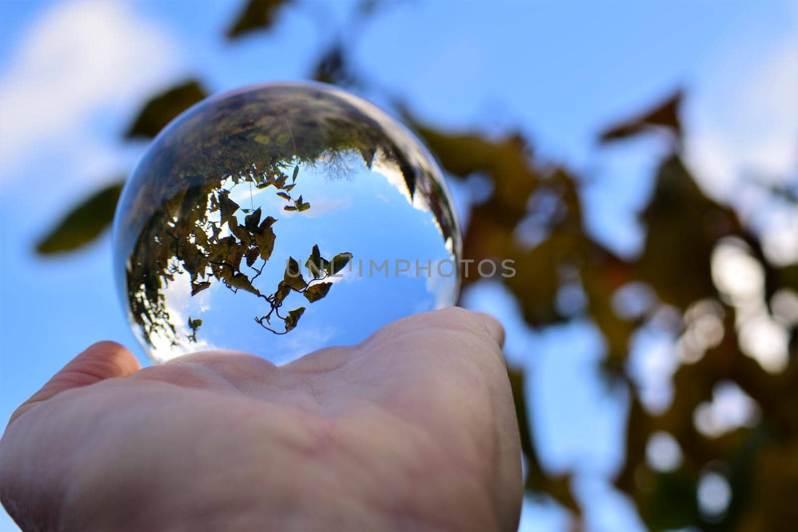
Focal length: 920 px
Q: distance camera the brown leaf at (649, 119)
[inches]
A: 19.8 in.
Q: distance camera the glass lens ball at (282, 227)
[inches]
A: 9.3 in.
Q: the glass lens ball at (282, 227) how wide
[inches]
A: 2.9 in.
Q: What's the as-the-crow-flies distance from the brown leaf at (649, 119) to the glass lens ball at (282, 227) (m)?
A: 0.322 m.
